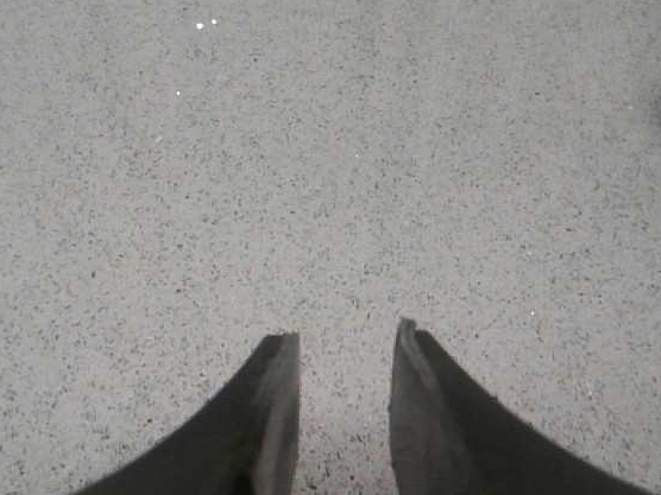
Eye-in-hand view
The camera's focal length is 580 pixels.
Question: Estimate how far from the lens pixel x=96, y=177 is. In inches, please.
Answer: around 14.3 in

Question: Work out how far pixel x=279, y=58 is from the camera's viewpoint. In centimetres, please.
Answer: around 42.6 cm

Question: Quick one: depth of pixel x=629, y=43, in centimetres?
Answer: around 43.7 cm

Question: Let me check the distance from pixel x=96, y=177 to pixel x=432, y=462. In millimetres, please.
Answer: around 326 mm

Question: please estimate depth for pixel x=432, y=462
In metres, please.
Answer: around 0.089 m

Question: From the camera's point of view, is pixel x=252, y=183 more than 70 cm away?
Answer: no

